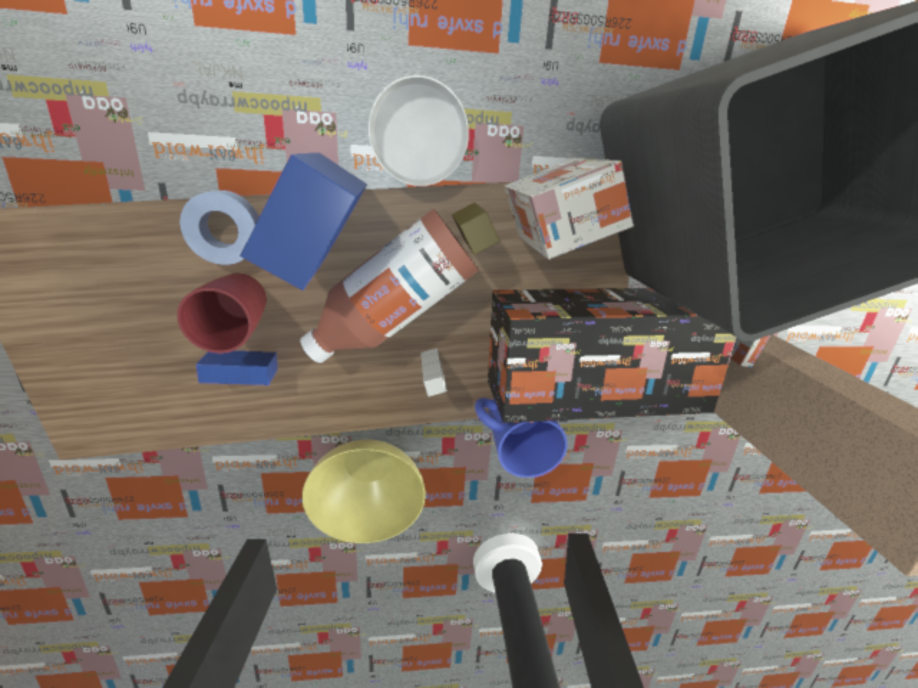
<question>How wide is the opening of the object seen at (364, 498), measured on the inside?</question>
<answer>approximately 12 centimeters</answer>
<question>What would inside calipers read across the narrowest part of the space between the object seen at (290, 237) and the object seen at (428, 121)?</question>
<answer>approximately 2 centimeters</answer>
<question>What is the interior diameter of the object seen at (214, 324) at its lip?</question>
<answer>approximately 5 centimeters</answer>
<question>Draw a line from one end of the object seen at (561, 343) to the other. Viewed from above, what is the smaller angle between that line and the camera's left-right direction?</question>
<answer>approximately 1 deg</answer>
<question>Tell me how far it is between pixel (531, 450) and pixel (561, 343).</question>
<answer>approximately 16 centimeters</answer>
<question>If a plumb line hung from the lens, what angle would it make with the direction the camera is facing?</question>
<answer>approximately 25 deg</answer>
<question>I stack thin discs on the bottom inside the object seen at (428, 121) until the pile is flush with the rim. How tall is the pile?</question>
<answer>approximately 2 centimeters</answer>
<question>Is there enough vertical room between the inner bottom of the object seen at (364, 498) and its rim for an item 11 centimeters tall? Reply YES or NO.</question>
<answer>NO</answer>
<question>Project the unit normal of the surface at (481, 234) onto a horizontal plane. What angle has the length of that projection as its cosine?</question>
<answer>approximately 90 deg</answer>
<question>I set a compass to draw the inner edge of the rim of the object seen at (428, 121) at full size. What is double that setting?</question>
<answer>approximately 8 centimeters</answer>
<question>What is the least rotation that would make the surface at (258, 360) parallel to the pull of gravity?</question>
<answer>approximately 2 deg</answer>
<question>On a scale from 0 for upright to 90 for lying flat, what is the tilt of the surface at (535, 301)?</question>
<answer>approximately 0 deg</answer>
